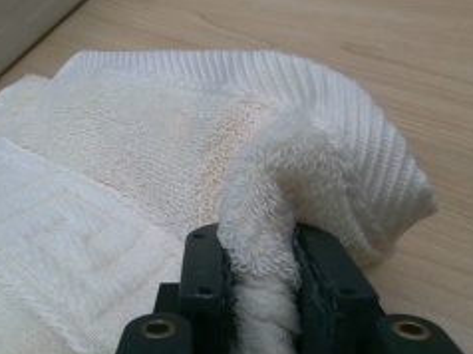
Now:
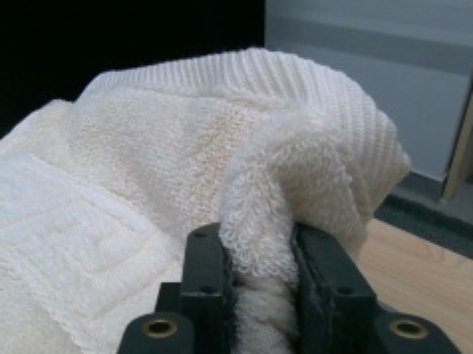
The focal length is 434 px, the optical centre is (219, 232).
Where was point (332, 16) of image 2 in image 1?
out of view
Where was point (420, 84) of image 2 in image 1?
out of view
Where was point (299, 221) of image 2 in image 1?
moved
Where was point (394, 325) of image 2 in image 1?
on the gripper
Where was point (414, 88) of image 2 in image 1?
out of view
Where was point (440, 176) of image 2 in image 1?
out of view
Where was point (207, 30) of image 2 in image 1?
out of view
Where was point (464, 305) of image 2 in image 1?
out of view
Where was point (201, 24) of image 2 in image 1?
out of view
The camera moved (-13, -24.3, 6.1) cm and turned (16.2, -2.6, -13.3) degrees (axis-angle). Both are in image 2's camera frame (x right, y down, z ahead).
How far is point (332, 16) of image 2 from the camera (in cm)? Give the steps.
In image 1: out of view, so can't triangulate
Depth by eye: about 126.3 cm
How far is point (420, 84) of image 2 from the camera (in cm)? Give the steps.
In image 1: out of view, so can't triangulate
Depth by eye: about 122.3 cm
